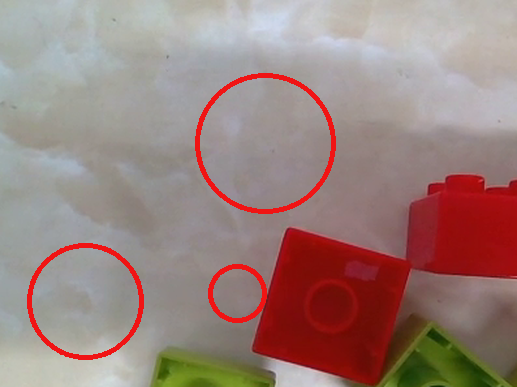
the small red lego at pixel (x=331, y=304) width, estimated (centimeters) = 3.2
